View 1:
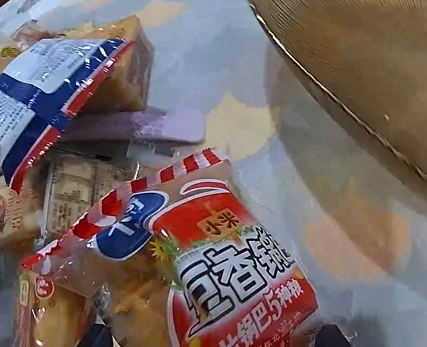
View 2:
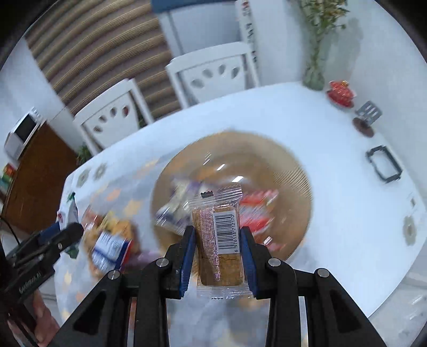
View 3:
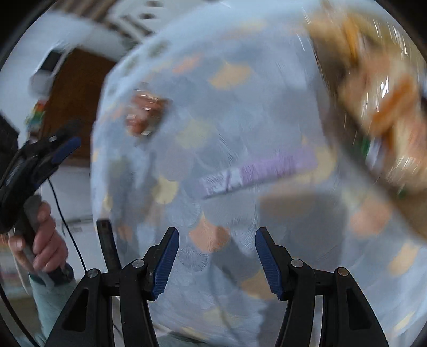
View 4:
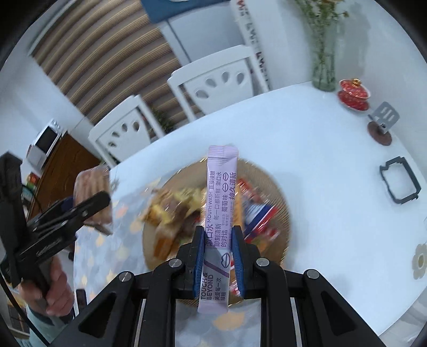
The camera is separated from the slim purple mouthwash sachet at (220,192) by 12.7 centimeters.
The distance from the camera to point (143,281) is 6.8 centimeters.
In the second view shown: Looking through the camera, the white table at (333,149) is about 34.7 centimeters away.
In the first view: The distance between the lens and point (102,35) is 19.8 centimeters.
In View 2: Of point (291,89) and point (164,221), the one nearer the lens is point (164,221).
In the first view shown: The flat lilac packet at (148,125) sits 19.0 centimeters from the camera.
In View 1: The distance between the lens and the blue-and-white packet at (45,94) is 14.4 centimeters.
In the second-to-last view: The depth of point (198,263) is 19.9 centimeters.
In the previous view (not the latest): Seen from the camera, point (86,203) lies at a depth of 114.6 centimeters.
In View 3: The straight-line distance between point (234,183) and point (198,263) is 11.2 centimeters.
